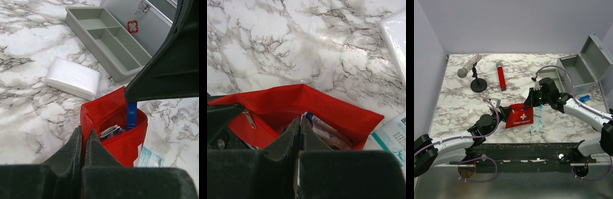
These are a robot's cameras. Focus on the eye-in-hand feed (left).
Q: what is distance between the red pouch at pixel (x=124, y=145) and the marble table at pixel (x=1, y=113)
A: approximately 196 millimeters
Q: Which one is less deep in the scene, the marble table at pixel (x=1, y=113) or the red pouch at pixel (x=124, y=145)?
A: the red pouch
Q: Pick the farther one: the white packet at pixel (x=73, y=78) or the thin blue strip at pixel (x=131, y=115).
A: the white packet
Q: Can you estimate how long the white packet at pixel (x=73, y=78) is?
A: approximately 118 millimeters
